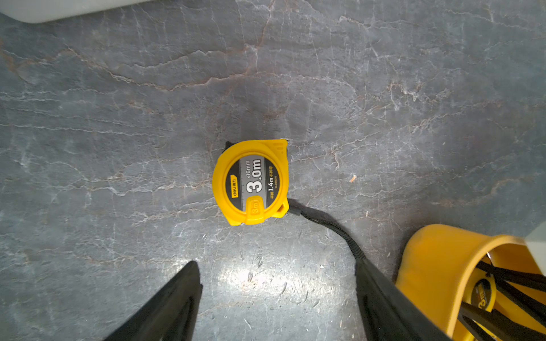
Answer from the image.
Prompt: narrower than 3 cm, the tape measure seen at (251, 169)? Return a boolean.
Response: false

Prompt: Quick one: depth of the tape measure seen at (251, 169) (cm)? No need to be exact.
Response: 14

